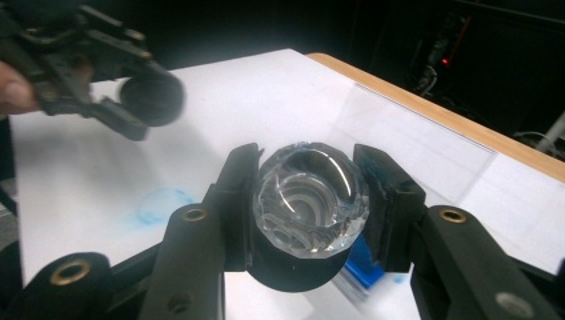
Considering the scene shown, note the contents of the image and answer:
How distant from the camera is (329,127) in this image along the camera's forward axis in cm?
39.6

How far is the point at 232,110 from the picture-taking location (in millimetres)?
413

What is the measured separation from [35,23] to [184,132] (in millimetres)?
173

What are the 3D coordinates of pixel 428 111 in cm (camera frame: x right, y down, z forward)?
(25.3, -8.4, 49.8)

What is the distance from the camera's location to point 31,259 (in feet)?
0.708

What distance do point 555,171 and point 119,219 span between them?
52.7 centimetres

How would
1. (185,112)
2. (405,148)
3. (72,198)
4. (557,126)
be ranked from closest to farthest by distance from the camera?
(72,198) → (405,148) → (185,112) → (557,126)

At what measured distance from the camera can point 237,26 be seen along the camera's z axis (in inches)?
49.29

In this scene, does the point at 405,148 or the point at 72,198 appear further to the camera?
the point at 405,148

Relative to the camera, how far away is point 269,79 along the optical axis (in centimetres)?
50.5

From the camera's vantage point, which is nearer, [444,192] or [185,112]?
[444,192]

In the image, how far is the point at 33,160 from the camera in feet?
0.983

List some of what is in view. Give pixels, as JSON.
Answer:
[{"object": "clear knob", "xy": [309, 200]}]

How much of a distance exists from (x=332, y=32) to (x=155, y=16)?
2.797 ft

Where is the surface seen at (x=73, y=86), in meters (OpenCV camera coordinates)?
(-0.155, -0.055, 0.215)

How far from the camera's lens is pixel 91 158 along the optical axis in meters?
0.309

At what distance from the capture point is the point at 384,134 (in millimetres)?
395

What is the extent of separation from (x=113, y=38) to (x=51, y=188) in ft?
0.501
